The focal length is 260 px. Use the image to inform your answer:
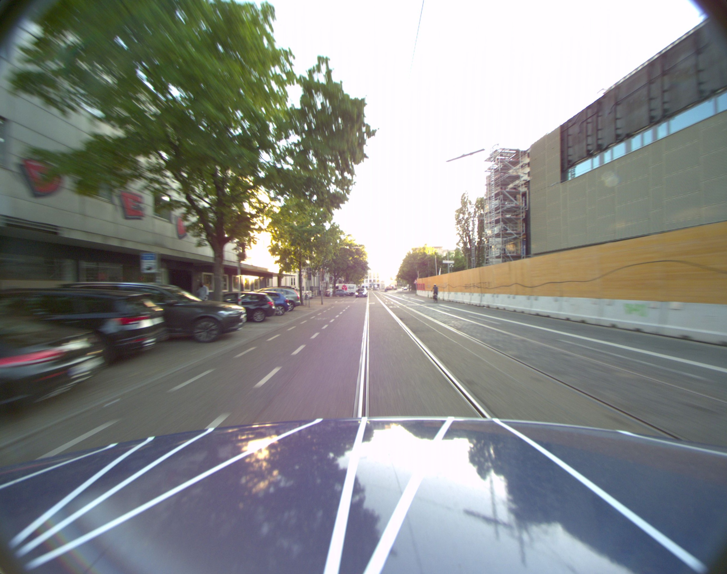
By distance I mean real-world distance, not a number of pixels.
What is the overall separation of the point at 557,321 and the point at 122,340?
15.1 m

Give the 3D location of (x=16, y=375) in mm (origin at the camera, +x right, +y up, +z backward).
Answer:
(-4144, -1023, -3038)

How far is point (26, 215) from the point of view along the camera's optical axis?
315 inches

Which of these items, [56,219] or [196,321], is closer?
[196,321]

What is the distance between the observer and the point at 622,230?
22.8 metres

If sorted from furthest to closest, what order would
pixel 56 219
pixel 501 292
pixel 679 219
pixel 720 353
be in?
pixel 679 219 → pixel 501 292 → pixel 56 219 → pixel 720 353

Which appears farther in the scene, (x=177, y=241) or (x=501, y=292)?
(x=501, y=292)

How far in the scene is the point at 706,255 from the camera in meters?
6.49

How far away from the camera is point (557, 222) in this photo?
29.1m

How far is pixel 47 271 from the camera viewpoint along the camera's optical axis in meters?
12.0

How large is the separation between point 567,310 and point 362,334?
9178 mm

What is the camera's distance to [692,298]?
6.86m

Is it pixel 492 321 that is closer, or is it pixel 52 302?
pixel 52 302

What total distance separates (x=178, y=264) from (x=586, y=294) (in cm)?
1983

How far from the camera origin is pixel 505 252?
1506 inches

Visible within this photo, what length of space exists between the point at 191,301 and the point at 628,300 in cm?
1480

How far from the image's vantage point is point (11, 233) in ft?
22.1

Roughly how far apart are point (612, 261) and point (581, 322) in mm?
2612

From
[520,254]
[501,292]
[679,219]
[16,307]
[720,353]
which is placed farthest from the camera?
[520,254]

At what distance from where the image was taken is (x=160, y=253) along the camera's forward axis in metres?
11.2

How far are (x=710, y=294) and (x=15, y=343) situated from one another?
13.8 metres

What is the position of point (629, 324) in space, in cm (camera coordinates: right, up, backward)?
(873, -116, -842)

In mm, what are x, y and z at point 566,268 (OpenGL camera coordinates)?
(8781, 929, -11104)
